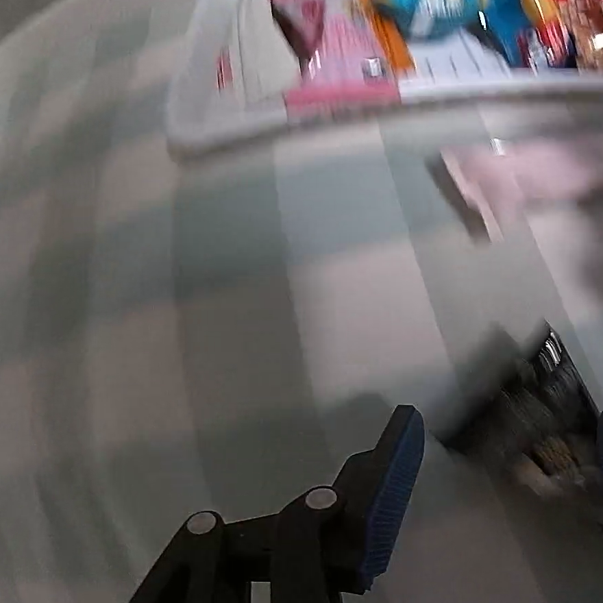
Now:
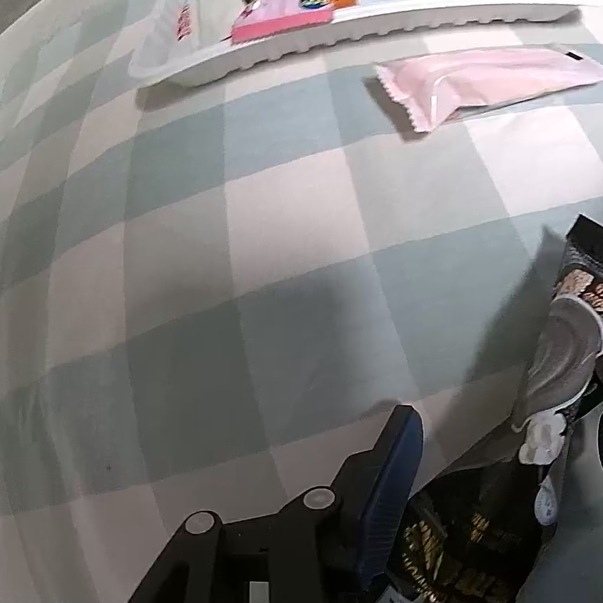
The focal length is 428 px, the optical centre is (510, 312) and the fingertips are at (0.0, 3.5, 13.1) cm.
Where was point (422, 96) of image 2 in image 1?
[491, 193]
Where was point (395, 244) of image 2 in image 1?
[467, 354]
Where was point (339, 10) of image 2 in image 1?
[402, 84]
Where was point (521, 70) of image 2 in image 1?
[583, 168]
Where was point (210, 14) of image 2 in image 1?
[254, 64]
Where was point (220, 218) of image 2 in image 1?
[286, 310]
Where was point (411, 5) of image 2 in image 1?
[475, 86]
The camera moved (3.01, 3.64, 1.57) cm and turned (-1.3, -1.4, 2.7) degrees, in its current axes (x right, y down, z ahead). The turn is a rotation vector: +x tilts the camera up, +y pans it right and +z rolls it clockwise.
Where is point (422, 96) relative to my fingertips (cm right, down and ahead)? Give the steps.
Same point in image 1: (491, 193)
Lens distortion: too large to triangulate
Depth by eye ≈ 15.4 cm
Right of the camera ≈ -3.5 cm
Down from the camera ≈ -8.7 cm
Offset = (right, down, depth) - fingertips = (-3.5, -8.7, 15.4) - (0.0, 3.5, 13.1) = (-3.5, -12.2, 2.3) cm
Between the fingers? no
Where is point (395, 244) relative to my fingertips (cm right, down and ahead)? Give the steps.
Same point in image 1: (467, 354)
Lens distortion: small
With the camera's turn undone = (467, 354) rotated by (1.3, 1.4, -2.7) degrees = (479, 346)
Parallax in y = 346 - 244 = 102 px
Pixels from centre = 346 - 312 = 34 px
Depth = (focal length * move down - pixels from centre * move ahead) / parallax = (428 * 3.64 - 34 * 1.57) / 102 = (1557.92 - 53.38) / 102 = 1504.54 / 102 = 14.8 cm
Right of the camera = (x - centre x) * depth / focal length = (395 - 510) * 14.8 / 428 = -4.0 cm
Down from the camera = (y - centre y) * depth / focal length = (244 - 312) * 14.8 / 428 = -2.4 cm
Offset = (right, down, depth) - fingertips = (-4.0, -2.4, 14.8) - (0.0, 3.5, 13.1) = (-4.0, -5.9, 1.7) cm
Between the fingers? no
